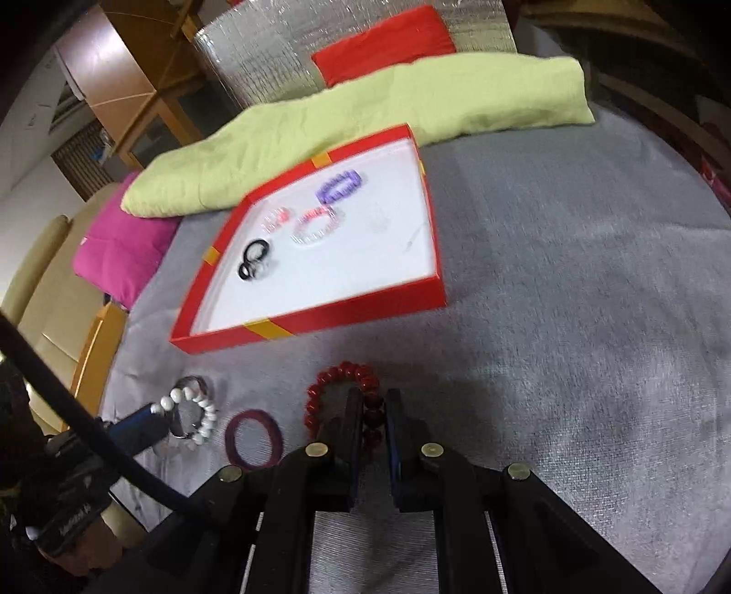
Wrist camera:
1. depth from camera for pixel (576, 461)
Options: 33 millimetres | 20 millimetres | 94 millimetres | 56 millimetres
94 millimetres
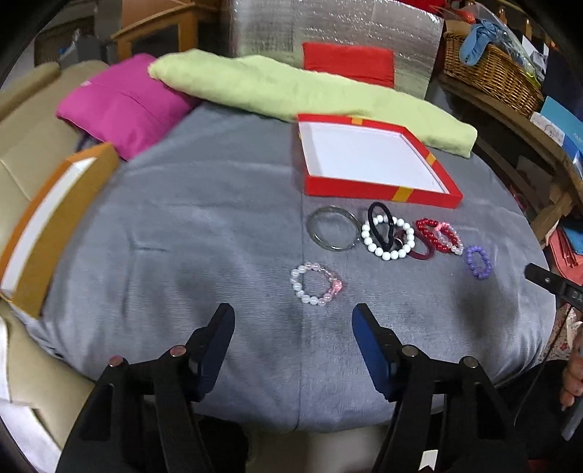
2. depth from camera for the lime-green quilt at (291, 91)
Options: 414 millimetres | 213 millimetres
414 millimetres
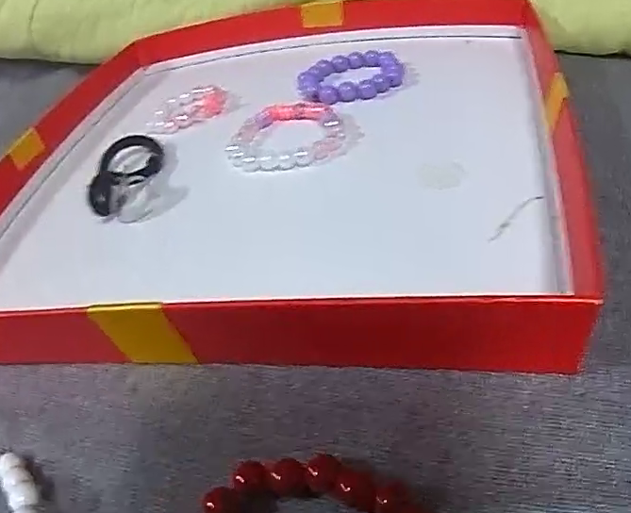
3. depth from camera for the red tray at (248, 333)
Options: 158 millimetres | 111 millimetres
158 millimetres
